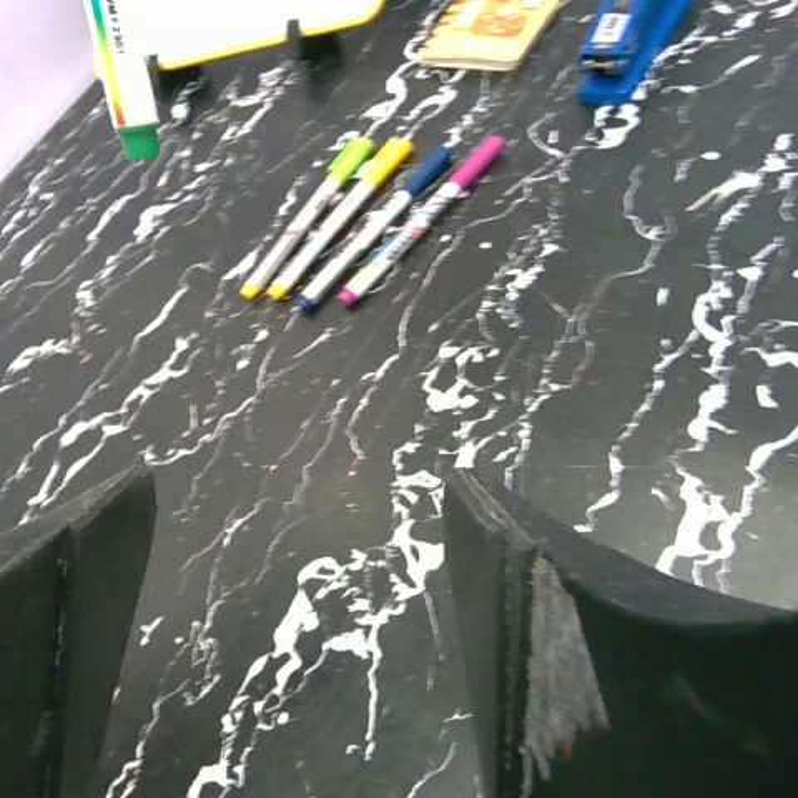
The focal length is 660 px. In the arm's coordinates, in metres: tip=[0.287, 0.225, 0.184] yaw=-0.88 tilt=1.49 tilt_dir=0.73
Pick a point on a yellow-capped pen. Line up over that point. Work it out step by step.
Yellow-capped pen: pixel (374, 173)
Spot straight below the gripper: (468, 646)
Gap right in the image ≈ -0.019 m
Gap up in the image ≈ 0.301 m
Image right, in the arm's axes = (cos(yaw), sin(yaw)) = (cos(-0.88), sin(-0.88)) = (0.637, -0.771)
Image up, in the arm's axes = (-sin(yaw), cos(yaw)) = (0.771, 0.637)
Move = gap right × image right + gap up × image up = -0.019 × (0.637, -0.771) + 0.301 × (0.771, 0.637) = (0.220, 0.206) m
New position = tip + move = (0.287, 0.225) + (0.220, 0.206) = (0.507, 0.431) m
Distance to move = √(0.220² + 0.206²) = 0.301 m
Lined up before moving (within 0.02 m)? 0.301 ≥ 0.02, so no
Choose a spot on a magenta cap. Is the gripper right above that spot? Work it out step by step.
Magenta cap: pixel (492, 145)
Spot straight below the gripper: (468, 646)
Gap right in the image ≈ 0.057 m
Gap up in the image ≈ 0.287 m
Image right, in the arm's axes = (cos(yaw), sin(yaw)) = (cos(-0.88), sin(-0.88)) = (0.637, -0.771)
Image up, in the arm's axes = (-sin(yaw), cos(yaw)) = (0.771, 0.637)
Move = gap right × image right + gap up × image up = 0.057 × (0.637, -0.771) + 0.287 × (0.771, 0.637) = (0.258, 0.139) m
New position = tip + move = (0.287, 0.225) + (0.258, 0.139) = (0.545, 0.364) m
Distance to move = √(0.258² + 0.139²) = 0.293 m
Lined up (within 0.02 m)? 0.293 ≥ 0.02, so no
